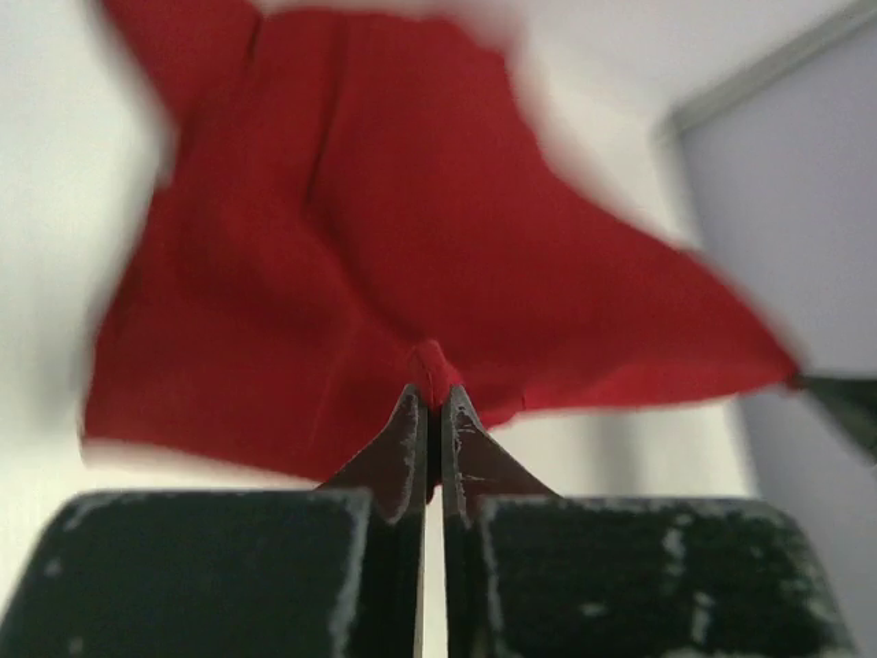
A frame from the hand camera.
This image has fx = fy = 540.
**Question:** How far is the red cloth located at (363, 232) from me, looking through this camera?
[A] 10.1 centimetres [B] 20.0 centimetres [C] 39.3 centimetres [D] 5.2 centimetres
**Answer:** C

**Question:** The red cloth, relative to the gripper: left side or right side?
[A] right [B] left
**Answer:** B

